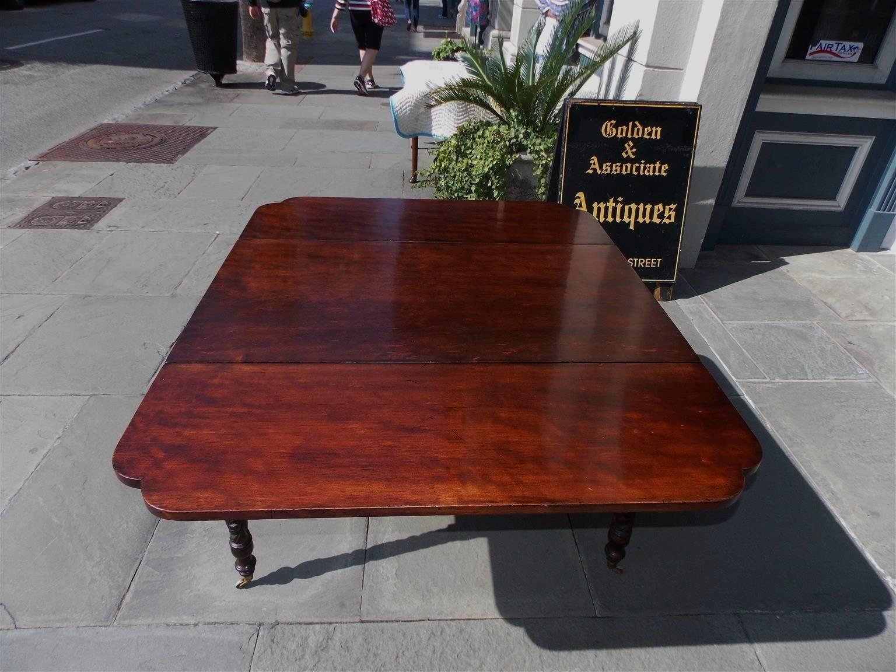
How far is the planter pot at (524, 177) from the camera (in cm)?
430.5
